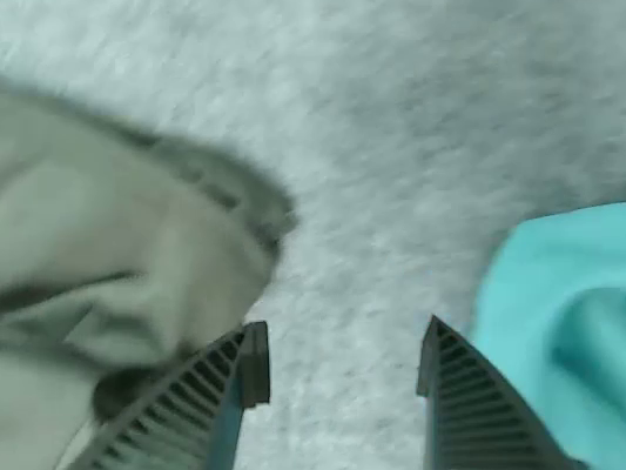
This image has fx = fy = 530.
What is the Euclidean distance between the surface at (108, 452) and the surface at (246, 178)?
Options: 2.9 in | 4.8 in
4.8 in
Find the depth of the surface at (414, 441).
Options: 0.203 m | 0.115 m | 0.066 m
0.203 m
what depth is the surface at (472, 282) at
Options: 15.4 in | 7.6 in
7.6 in
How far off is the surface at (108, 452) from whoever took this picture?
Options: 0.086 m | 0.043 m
0.086 m
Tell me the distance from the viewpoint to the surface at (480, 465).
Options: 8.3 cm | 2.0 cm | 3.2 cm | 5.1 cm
8.3 cm
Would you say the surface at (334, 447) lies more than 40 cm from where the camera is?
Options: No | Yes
No
